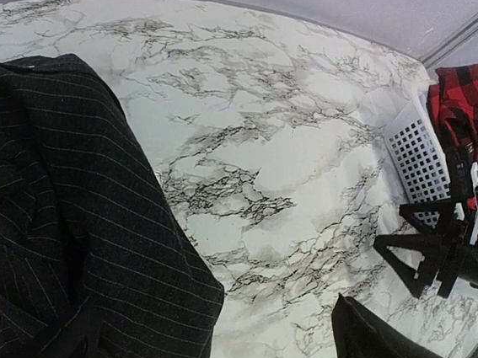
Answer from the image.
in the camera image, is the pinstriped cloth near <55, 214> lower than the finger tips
no
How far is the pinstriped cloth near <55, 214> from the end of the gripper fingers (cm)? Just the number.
12.4
